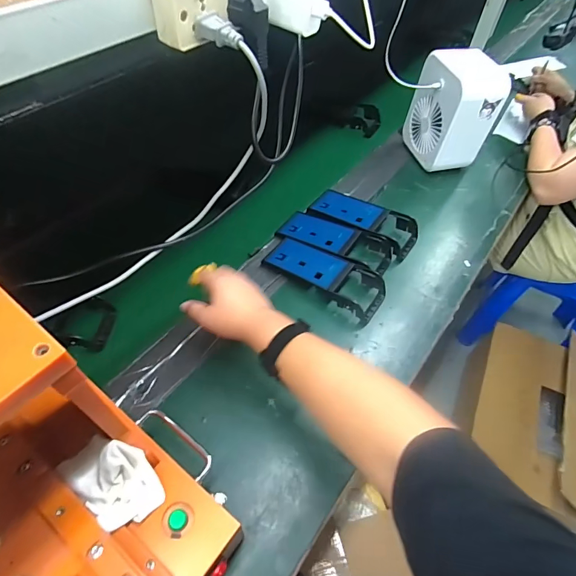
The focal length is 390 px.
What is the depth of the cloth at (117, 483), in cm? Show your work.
Edges: (86, 444), (145, 518)
True span: about 8.6 cm
Span in the image = sqrt((145 - 86)^2 + (518 - 444)^2) = 95 px
Distance from the camera = focal length * true span / span in the image = 390 * 8.6 / 95 = 35.3 cm
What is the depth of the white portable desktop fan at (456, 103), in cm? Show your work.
Edges: (482, 51), (422, 168)
True span: about 29.5 cm
Span in the image = sqrt((482 - 422)^2 + (168 - 51)^2) = 131 px
Distance from the camera = focal length * true span / span in the image = 390 * 29.5 / 131 = 87.8 cm
